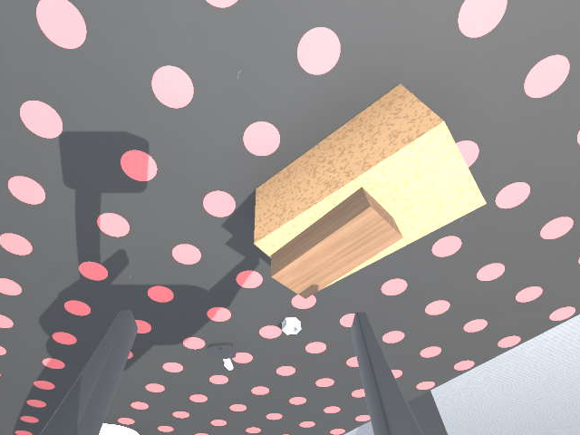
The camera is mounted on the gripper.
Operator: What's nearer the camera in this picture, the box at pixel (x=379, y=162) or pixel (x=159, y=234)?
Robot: The box at pixel (x=379, y=162).
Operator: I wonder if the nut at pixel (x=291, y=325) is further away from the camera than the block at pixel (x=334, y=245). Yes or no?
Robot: Yes.
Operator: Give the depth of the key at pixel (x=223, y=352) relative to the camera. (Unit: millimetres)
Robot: 338 mm.
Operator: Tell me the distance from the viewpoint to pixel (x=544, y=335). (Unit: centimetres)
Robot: 158.0 cm.
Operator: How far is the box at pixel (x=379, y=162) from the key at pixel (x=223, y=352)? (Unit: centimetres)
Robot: 27.7 cm.
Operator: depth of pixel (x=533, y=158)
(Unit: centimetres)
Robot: 21.9 cm.
